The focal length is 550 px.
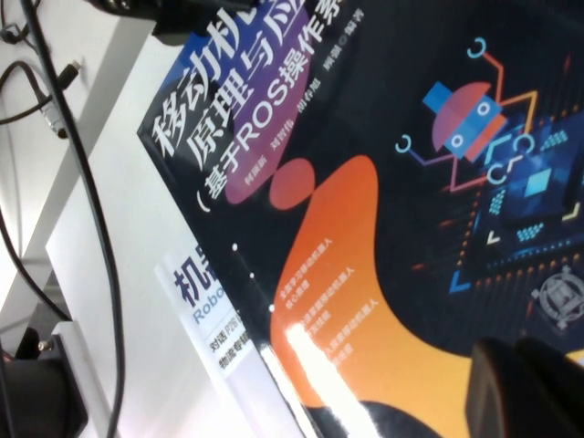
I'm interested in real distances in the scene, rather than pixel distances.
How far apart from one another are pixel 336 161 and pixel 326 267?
4.2cm

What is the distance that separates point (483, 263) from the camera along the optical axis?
174 mm

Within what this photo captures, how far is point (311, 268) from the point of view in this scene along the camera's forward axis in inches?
8.72

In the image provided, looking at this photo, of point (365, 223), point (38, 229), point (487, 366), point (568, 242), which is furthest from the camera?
point (38, 229)

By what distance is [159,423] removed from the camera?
0.324 meters

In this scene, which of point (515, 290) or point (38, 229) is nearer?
point (515, 290)

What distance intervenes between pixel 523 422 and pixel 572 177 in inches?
3.88

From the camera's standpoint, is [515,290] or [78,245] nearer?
[515,290]

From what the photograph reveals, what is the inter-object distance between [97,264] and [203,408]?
15.7 cm

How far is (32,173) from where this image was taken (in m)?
0.513

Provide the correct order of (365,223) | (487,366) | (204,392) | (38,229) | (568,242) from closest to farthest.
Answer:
(487,366) < (568,242) < (365,223) < (204,392) < (38,229)

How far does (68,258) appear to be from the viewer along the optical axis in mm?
430

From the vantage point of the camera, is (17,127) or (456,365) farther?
(17,127)

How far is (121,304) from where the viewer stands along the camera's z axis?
0.369 meters

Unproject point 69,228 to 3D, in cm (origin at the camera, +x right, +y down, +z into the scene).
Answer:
(-17.2, -0.2, 43.6)

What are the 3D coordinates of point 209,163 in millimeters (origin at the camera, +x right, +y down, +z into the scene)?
(-40, -33, 273)

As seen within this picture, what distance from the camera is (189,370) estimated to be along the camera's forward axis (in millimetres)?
308

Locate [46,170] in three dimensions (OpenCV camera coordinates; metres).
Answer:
(-0.216, -0.054, 0.495)

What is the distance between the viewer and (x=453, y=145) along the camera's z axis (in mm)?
185

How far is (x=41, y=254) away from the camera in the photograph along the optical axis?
1.672 ft

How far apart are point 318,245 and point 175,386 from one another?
148 millimetres

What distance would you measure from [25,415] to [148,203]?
16.1 centimetres

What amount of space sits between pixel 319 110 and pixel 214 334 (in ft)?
0.399
